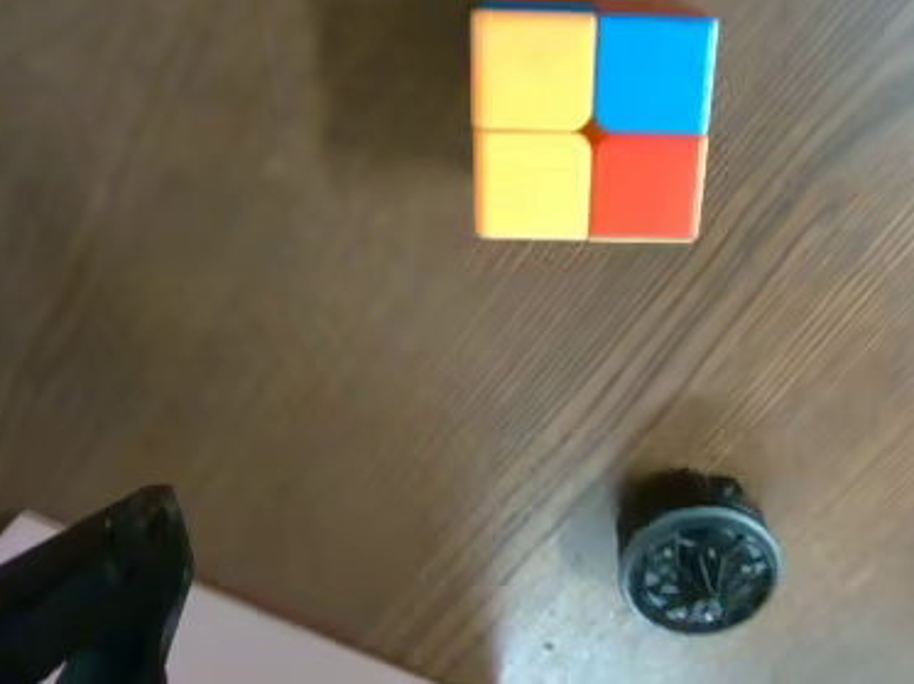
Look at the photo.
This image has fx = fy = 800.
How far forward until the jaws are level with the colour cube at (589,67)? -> about 9.3 cm
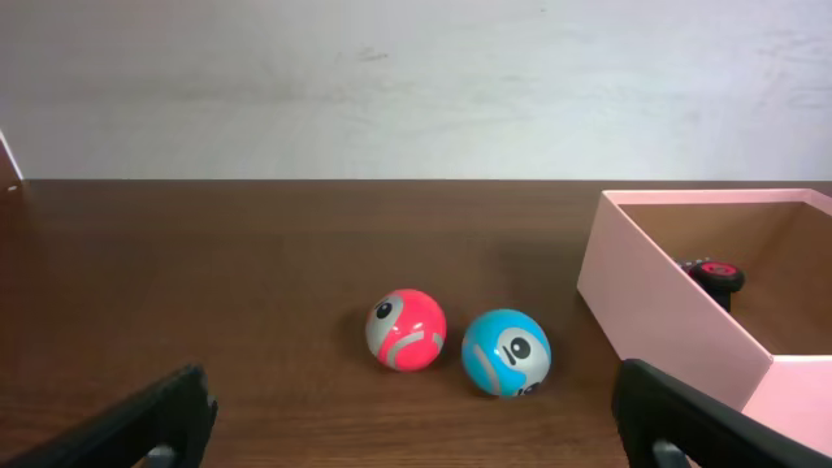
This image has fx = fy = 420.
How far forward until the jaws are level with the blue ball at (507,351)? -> about 13.7 cm
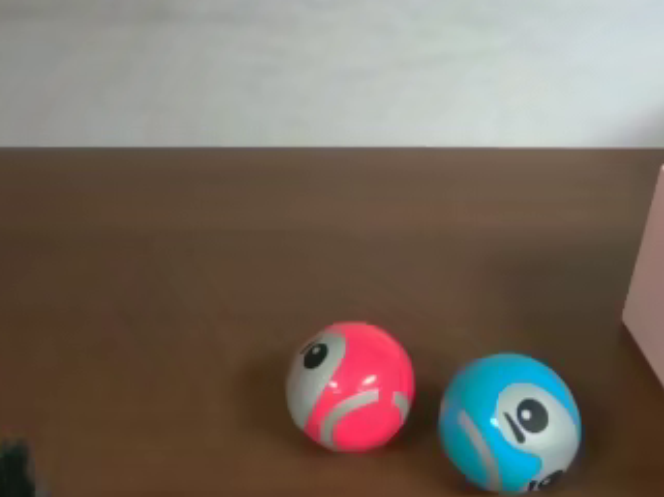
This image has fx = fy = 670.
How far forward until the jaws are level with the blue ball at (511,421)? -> about 13.7 cm
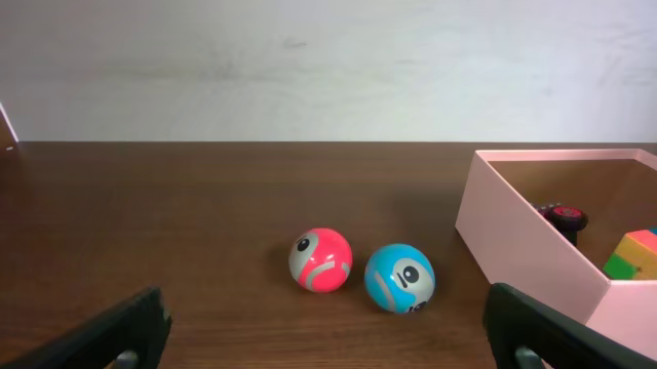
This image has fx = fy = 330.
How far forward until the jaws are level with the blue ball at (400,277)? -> about 13.7 cm
